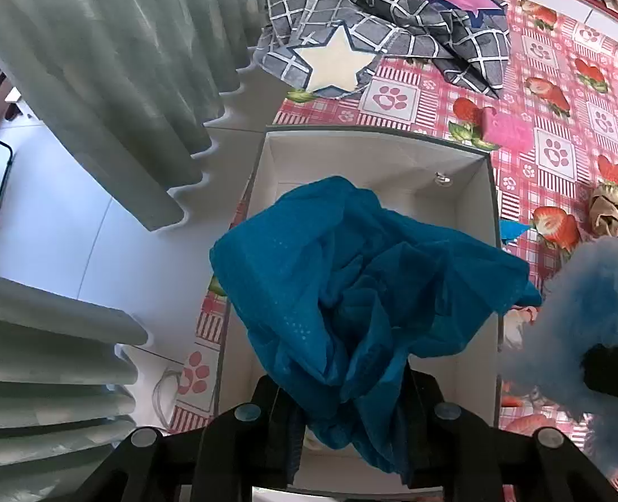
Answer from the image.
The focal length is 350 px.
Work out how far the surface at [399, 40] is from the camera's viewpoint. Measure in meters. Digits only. 0.395
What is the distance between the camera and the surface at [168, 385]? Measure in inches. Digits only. 33.3
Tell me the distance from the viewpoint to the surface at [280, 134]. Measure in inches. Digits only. 11.5
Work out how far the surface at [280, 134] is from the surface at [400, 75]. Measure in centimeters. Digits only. 24.9
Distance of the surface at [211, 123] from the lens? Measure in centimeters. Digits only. 109.7
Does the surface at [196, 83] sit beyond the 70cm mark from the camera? yes
